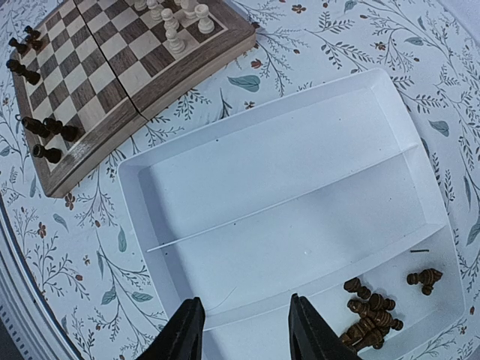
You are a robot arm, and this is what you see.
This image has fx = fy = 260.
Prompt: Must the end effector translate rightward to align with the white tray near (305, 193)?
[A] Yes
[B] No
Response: [A] Yes

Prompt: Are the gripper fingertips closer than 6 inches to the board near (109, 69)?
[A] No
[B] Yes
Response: [A] No

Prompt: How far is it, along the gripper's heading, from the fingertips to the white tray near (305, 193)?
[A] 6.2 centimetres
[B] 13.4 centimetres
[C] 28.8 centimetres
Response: [B] 13.4 centimetres

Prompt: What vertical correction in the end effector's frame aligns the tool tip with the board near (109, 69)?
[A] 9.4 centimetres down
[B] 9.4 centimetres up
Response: [B] 9.4 centimetres up

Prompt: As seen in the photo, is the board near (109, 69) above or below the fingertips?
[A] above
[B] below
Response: [A] above

